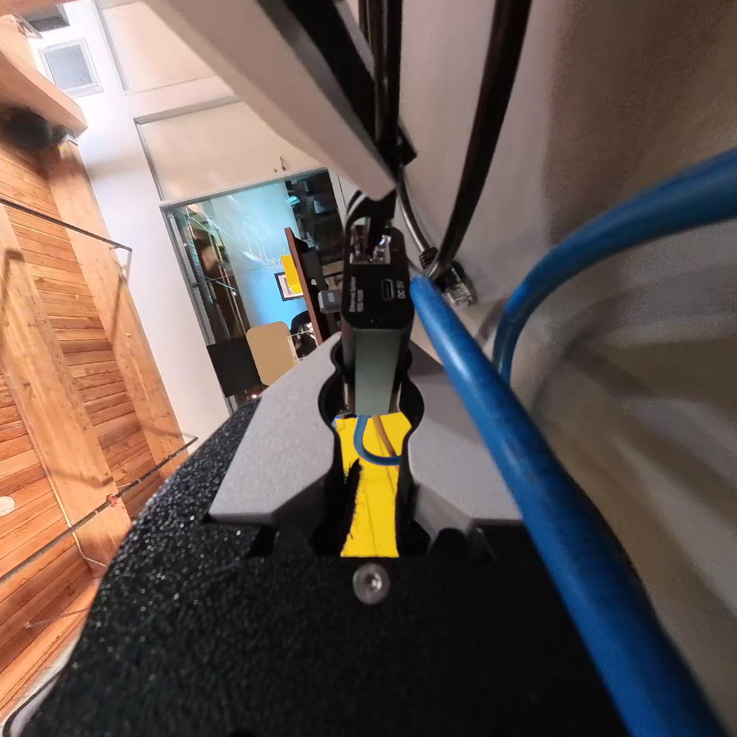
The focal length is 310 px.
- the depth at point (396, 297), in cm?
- 9.0 centimeters.
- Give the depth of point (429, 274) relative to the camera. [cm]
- 11.0 centimeters.
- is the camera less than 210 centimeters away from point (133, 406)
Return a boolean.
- False
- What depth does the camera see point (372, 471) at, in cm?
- 32.7 centimeters.
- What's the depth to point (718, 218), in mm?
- 30 millimeters.
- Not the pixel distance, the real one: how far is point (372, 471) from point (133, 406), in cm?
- 450.4 centimeters.
